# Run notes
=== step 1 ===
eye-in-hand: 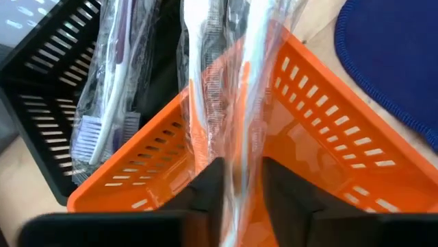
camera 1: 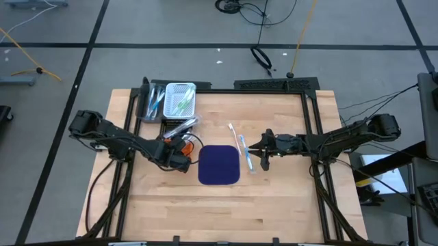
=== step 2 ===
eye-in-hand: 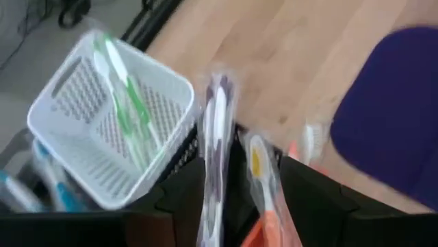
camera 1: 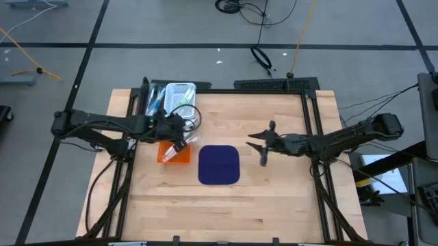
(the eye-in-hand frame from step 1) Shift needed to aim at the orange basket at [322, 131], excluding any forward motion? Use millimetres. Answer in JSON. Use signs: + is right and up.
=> {"right_mm": 53, "up_mm": 5}
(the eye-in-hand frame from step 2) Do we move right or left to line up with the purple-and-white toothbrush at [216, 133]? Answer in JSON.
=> {"estimate": "left"}
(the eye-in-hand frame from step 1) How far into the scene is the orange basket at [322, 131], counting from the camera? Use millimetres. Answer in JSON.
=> {"estimate_mm": 138}
